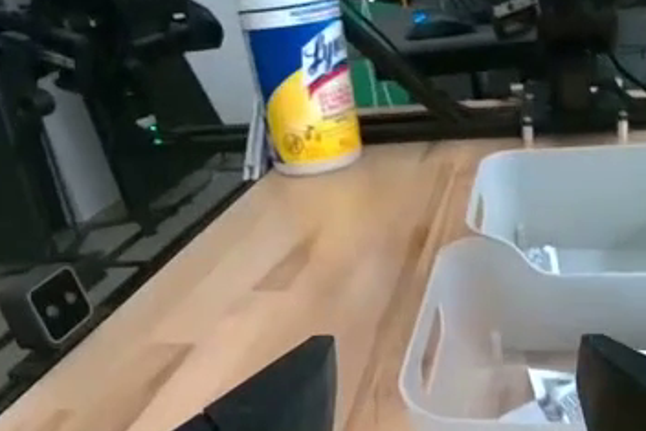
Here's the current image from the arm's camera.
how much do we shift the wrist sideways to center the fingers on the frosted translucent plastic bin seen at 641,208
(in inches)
6.1 to the right

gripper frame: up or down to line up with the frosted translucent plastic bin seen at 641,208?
down

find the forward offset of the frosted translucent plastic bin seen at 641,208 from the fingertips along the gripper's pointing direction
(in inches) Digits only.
12.3

